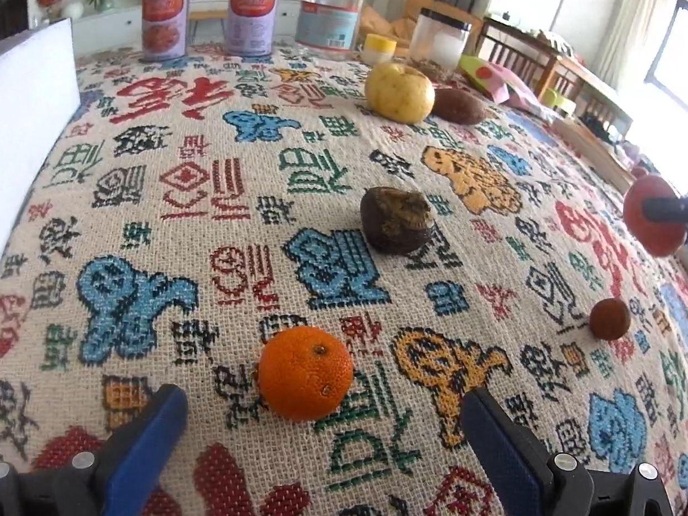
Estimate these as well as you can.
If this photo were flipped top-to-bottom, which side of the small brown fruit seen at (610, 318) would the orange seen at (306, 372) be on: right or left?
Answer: left
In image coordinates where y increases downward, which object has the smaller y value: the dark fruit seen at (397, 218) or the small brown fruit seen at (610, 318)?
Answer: the dark fruit
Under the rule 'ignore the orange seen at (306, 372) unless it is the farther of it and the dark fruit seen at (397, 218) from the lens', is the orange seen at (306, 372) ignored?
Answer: yes
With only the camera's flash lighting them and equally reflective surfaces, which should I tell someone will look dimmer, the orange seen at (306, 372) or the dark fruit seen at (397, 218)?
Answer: the dark fruit
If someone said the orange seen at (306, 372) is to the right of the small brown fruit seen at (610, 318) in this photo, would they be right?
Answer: no
